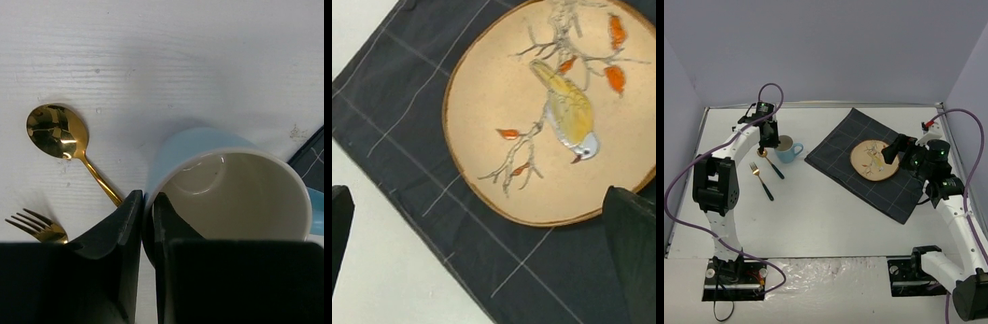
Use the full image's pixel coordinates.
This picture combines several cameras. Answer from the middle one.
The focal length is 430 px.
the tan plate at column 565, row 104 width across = 19.4 centimetres
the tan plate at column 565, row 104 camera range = 35.9 centimetres
